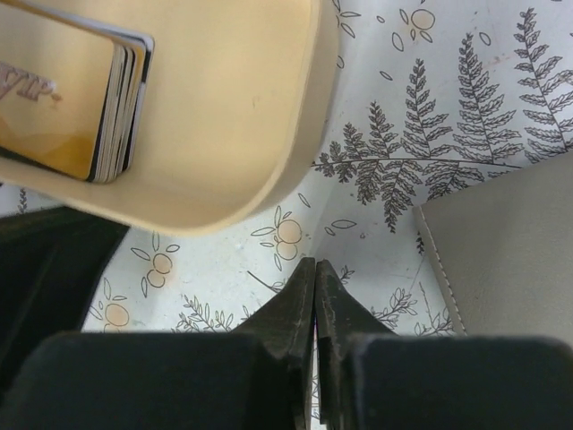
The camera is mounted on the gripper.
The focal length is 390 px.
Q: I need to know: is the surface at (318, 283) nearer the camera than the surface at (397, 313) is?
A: Yes.
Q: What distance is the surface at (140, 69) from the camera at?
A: ~157mm.
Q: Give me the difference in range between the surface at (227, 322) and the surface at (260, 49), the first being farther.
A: ~23mm.
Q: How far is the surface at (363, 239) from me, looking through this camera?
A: ~146mm.
